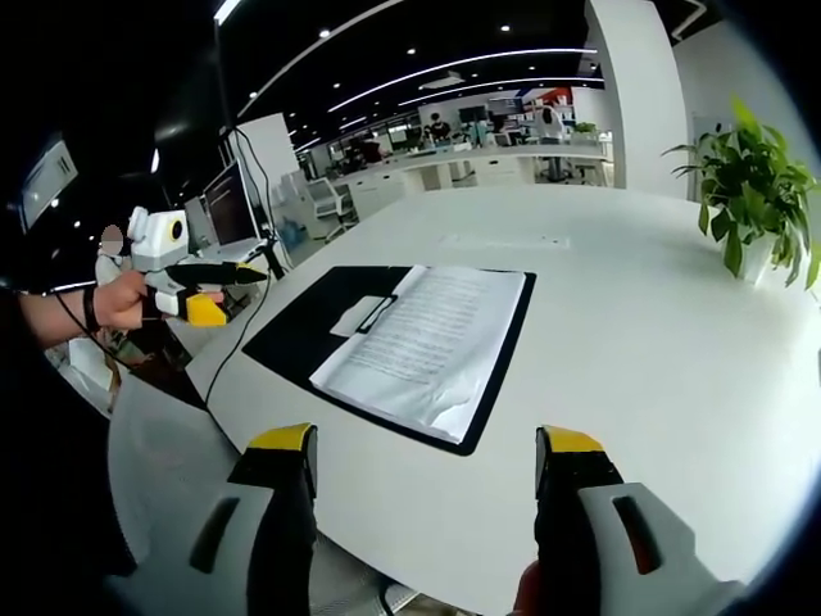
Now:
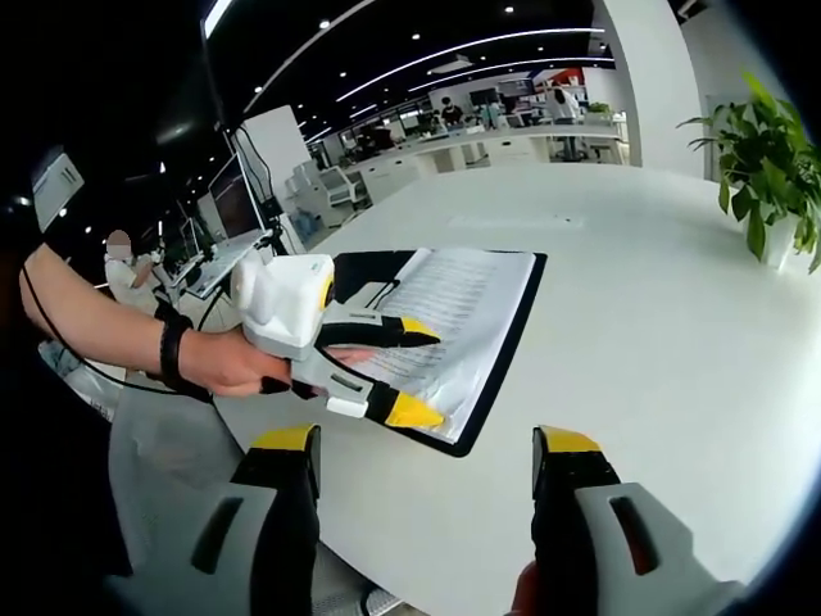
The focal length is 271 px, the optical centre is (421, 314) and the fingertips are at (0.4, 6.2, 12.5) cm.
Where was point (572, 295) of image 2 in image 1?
[562, 312]
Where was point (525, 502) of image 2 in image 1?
[528, 501]
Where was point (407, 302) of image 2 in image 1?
[407, 315]
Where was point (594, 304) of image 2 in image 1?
[581, 319]
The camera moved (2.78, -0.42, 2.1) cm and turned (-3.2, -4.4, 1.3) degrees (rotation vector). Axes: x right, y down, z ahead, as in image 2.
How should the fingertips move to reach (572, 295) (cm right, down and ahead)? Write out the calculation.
Same point in image 1: (562, 312)
Lens distortion: too large to triangulate
Depth ≈ 29.8 cm
Right of the camera ≈ 18.8 cm
Down from the camera ≈ -2.3 cm
Offset = (right, down, depth) − fingertips = (18.8, -2.3, 29.8) − (0.4, 6.2, 12.5) = (18.4, -8.5, 17.3) cm
Between the fingers? no
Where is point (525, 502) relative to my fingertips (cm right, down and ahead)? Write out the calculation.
Same point in image 1: (528, 501)
Lens distortion: too large to triangulate
Depth ≈ 15.3 cm
Right of the camera ≈ 7.6 cm
Down from the camera ≈ 13.8 cm
Offset = (right, down, depth) − fingertips = (7.6, 13.8, 15.3) − (0.4, 6.2, 12.5) = (7.2, 7.6, 2.8) cm
Between the fingers? no
